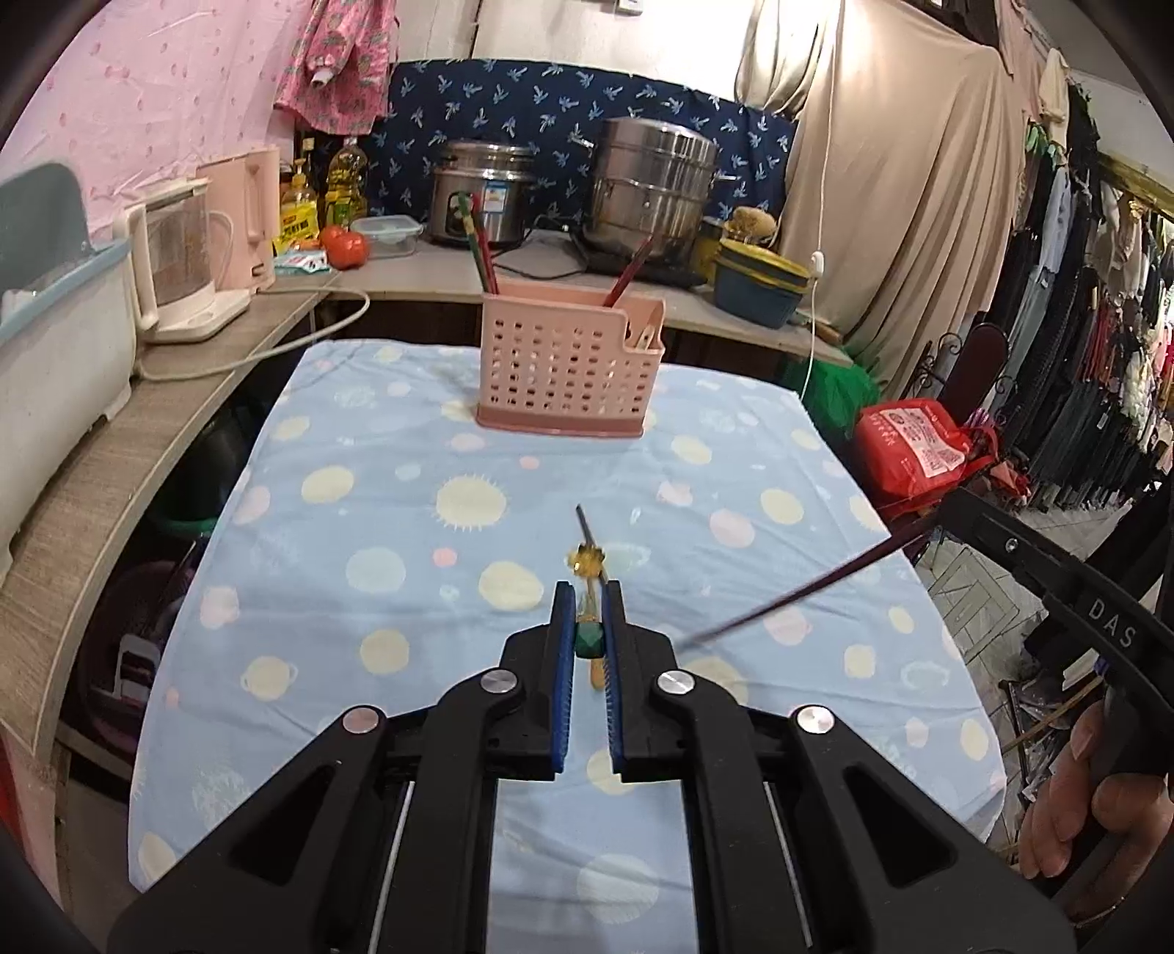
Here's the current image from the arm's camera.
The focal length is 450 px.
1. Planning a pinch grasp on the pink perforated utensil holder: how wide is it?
18.3 centimetres
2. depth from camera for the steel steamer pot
79.2 centimetres
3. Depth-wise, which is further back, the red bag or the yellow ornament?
the red bag
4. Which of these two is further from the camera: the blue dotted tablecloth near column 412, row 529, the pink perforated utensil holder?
the pink perforated utensil holder
